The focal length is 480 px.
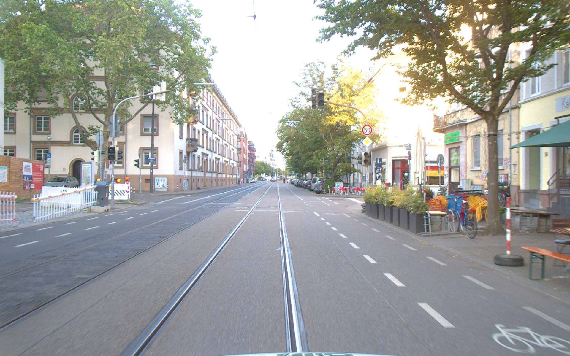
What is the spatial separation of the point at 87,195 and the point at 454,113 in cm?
2100

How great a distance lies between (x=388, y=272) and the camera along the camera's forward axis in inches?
292

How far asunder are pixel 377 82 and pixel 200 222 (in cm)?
3765

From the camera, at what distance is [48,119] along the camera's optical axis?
160 ft

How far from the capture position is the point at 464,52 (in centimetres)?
1357

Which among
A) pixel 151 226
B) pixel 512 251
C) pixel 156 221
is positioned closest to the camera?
pixel 512 251

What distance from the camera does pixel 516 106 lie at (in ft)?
70.7

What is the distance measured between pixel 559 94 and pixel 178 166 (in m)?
38.1

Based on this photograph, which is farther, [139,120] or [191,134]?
[191,134]

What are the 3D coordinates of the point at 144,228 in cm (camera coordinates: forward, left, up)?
(1310, 397, -140)

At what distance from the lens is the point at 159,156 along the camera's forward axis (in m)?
48.4

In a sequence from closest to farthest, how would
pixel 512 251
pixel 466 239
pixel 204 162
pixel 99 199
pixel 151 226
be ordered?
pixel 512 251 → pixel 466 239 → pixel 151 226 → pixel 99 199 → pixel 204 162

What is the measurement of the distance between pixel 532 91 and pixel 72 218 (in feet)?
63.1

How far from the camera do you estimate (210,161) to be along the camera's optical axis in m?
72.7

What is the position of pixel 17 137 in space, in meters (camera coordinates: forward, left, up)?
(48.11, 27.37, 3.61)

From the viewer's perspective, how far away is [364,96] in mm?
44780

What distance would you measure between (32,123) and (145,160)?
11717 mm

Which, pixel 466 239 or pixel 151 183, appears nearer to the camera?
pixel 466 239

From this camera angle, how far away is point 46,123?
48.1 m

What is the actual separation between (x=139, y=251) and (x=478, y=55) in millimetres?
11519

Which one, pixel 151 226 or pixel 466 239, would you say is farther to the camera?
pixel 151 226

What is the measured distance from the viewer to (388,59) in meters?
13.9

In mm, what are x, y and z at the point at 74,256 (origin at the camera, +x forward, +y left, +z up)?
(8620, 3869, -1397)
